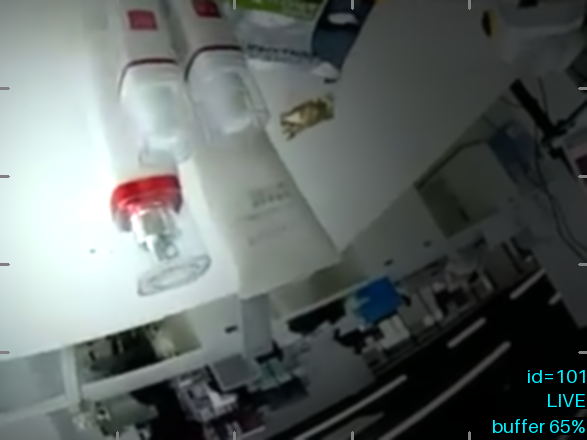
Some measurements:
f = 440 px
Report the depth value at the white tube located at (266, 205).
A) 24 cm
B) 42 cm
A) 24 cm
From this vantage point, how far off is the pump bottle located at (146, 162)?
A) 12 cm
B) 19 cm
B) 19 cm
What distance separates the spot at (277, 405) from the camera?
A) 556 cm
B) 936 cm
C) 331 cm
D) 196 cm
A) 556 cm
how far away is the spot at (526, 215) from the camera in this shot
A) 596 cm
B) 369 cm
B) 369 cm
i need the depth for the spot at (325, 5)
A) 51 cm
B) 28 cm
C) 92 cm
B) 28 cm
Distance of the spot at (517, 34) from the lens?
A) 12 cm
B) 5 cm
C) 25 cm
C) 25 cm
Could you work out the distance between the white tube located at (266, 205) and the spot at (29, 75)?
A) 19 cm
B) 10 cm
A) 19 cm
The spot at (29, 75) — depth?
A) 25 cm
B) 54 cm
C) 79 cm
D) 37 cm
A) 25 cm
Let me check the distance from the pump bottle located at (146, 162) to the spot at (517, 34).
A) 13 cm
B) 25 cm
B) 25 cm
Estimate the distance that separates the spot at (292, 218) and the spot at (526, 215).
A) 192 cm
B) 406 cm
B) 406 cm
